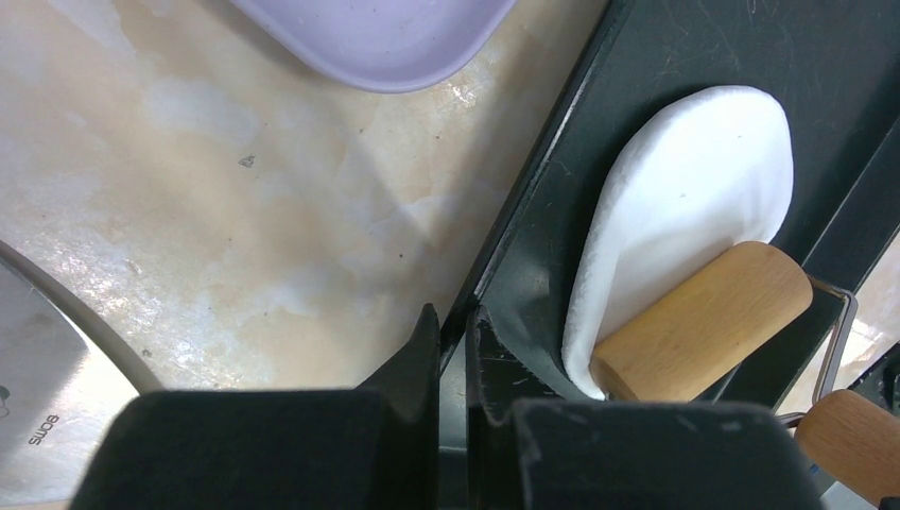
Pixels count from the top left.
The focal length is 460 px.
Relative to where the hand is now, is the rolling pin seen at <660, 360> left or right?
A. left B. right
B.

Relative to where the hand is now, is the black plastic tray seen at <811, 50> left or right?
A. left B. right
B.

How far does the hand need to go straight ahead to be even with the rolling pin seen at <660, 360>? Measure in centimeters.
0.8 centimeters

